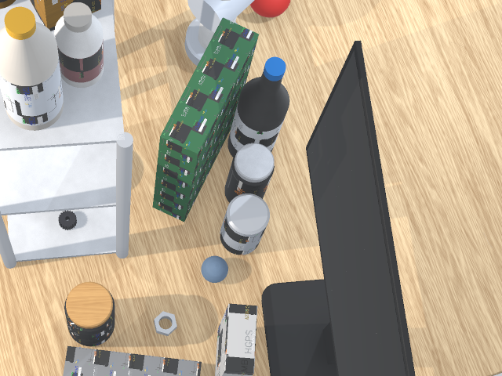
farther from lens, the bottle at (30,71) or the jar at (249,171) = the jar
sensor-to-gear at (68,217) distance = 1.70 m
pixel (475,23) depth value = 1.92 m
